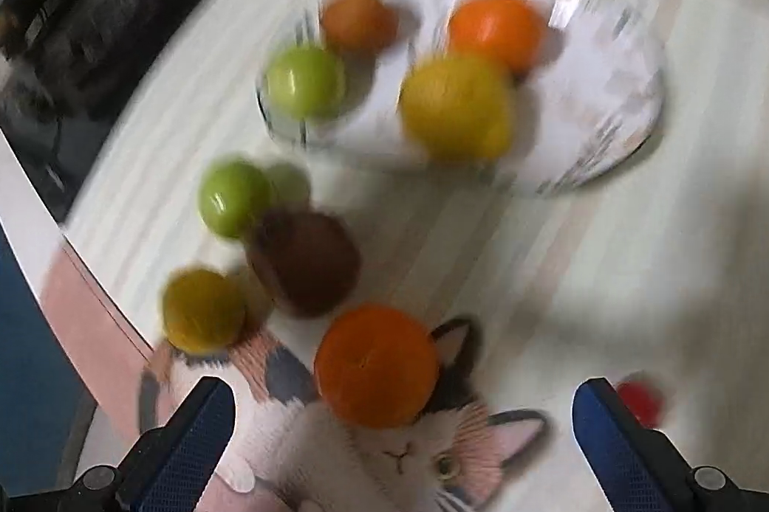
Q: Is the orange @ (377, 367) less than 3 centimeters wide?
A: nope
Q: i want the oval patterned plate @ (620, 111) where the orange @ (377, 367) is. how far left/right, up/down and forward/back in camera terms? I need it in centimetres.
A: 13.5 to the left, 13.3 down, 2.6 back
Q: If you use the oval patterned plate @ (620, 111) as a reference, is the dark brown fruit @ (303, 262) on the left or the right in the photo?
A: left
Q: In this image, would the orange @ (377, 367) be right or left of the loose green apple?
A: right
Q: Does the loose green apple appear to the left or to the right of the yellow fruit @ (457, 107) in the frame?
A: left
